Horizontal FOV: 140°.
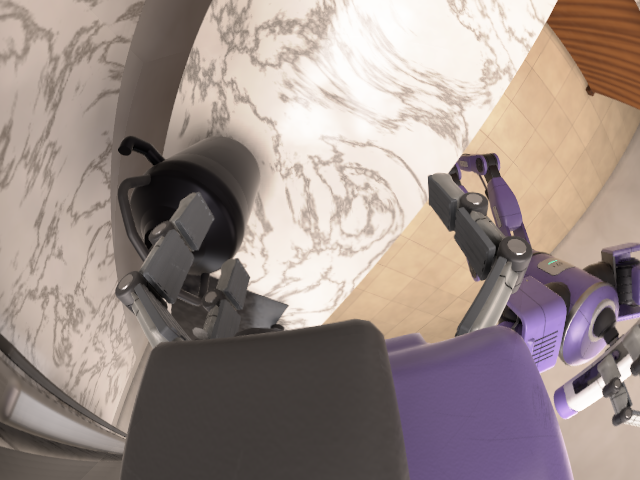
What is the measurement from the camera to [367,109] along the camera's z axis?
0.479m

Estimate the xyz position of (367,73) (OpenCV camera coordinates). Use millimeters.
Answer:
(93, -326, 434)

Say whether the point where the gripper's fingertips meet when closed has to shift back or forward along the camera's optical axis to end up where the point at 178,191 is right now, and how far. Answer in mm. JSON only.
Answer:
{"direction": "forward", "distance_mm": 175}

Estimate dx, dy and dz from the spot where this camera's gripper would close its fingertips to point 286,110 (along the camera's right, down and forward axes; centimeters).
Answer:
(-7.0, -24.8, 33.2)

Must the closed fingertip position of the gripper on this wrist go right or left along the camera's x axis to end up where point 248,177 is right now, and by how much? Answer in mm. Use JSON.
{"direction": "left", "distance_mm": 135}

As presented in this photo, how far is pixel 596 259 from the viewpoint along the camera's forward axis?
133.4cm

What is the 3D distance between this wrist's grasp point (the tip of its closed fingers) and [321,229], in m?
0.508

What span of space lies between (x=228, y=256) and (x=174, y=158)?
0.182 m

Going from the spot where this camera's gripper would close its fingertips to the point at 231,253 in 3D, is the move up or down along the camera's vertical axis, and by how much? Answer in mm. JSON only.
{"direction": "down", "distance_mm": 37}

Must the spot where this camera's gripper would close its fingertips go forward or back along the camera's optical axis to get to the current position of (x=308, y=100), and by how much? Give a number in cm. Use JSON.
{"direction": "forward", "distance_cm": 31.9}

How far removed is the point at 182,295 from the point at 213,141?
0.297m

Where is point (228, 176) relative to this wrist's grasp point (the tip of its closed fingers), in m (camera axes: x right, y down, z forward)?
(-0.148, -0.086, 0.238)

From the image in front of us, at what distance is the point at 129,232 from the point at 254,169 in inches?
11.51

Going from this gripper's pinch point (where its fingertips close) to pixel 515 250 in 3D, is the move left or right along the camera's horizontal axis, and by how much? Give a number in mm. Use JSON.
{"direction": "right", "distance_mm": 73}

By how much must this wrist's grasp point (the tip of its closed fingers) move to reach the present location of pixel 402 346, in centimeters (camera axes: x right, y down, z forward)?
(1.5, 3.7, -10.5)

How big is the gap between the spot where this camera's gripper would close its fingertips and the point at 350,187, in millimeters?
453

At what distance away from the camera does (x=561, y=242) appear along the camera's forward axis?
1.751 meters

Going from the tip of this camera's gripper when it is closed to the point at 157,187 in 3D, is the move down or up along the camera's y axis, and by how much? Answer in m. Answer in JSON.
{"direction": "up", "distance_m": 0.061}

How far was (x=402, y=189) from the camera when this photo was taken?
1.924 feet

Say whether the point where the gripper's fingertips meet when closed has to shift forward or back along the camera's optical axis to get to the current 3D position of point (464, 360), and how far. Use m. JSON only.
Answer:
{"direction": "back", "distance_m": 0.118}
